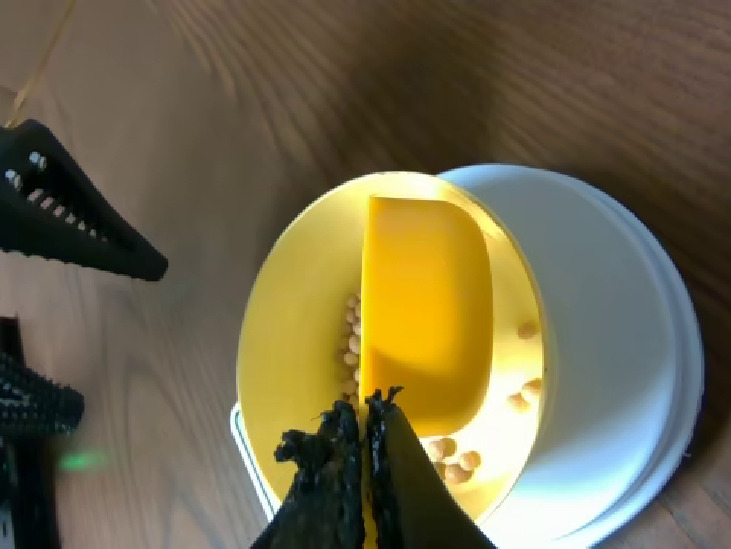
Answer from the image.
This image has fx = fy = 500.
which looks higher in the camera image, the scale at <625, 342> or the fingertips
The scale at <625, 342>
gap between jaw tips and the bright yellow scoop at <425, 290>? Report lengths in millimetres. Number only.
41
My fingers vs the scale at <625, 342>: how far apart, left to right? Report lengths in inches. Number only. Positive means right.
3.3
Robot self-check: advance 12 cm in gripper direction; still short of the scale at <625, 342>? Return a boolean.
False
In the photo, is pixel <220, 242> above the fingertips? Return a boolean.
True
